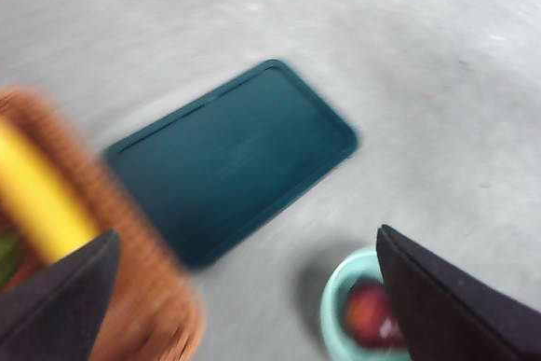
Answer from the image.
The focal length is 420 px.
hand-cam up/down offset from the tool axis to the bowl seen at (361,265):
down 0.184 meters
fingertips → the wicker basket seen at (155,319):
0.272 meters
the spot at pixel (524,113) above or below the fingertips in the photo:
above
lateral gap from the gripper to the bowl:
right 0.105 meters
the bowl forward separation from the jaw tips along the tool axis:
0.231 meters
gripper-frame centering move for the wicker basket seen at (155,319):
left 0.080 meters, down 0.194 meters
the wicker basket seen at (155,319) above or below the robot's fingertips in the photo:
below
